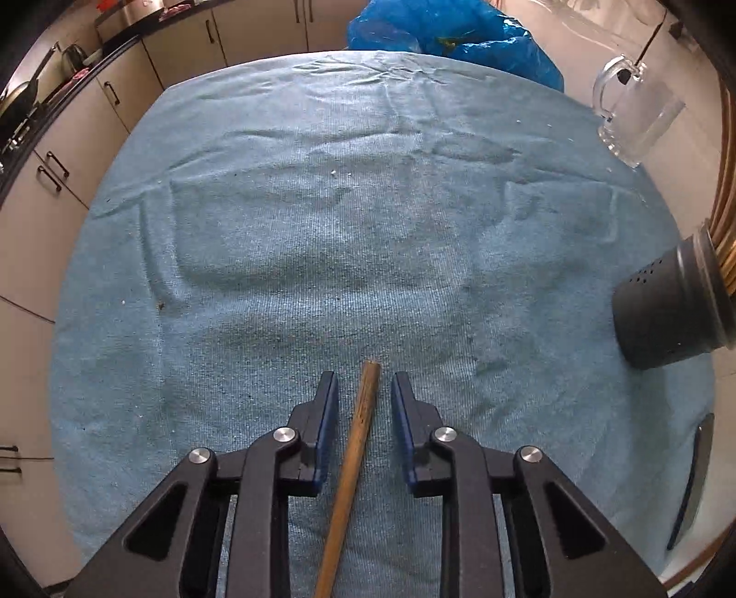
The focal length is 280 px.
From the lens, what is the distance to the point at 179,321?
132 mm

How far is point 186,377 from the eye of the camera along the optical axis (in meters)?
0.12

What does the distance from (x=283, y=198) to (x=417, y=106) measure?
0.485 ft

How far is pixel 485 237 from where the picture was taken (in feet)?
0.51

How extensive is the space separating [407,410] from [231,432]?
0.284ft

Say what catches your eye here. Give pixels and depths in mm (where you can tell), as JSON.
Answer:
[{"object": "clear glass mug", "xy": [636, 122]}, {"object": "wooden chopstick", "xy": [356, 452], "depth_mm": 114}, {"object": "blue plastic bag", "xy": [441, 39]}, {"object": "blue cloth", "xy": [321, 221], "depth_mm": 154}]

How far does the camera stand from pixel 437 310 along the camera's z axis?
0.14 metres

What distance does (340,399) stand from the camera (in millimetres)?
125

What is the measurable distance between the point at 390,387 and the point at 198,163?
20.8cm

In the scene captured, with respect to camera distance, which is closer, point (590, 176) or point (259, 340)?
point (259, 340)

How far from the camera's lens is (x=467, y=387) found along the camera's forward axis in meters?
0.13

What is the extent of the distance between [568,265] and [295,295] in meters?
0.18

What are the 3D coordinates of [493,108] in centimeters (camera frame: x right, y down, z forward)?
(12.8, -19.9, 20.8)

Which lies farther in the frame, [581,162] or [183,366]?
[581,162]

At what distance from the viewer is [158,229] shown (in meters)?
0.15

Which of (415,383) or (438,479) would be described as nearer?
(438,479)

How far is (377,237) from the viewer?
152 mm

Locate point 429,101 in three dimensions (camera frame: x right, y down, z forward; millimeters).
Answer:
(58, -188, 202)
